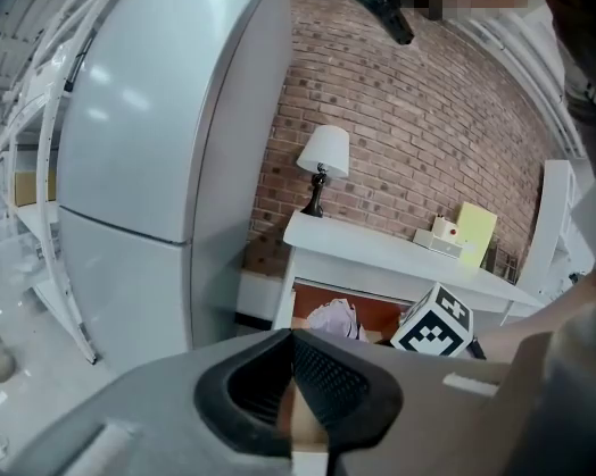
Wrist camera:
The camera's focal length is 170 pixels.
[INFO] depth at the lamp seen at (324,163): 22.9 inches
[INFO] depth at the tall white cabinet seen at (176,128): 8.0 inches
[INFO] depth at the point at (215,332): 21.5 inches
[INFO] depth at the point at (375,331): 16.8 inches
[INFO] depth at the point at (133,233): 9.4 inches
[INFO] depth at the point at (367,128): 29.4 inches
